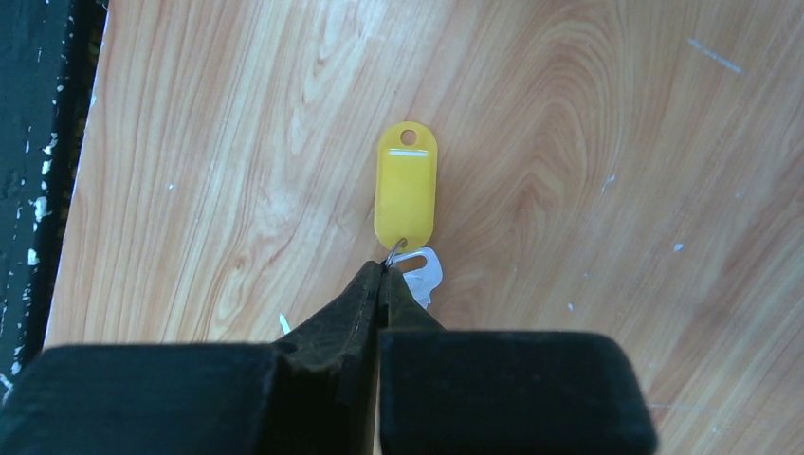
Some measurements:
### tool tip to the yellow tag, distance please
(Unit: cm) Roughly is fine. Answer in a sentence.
The Euclidean distance from the gripper fingertips to the yellow tag is 4 centimetres.

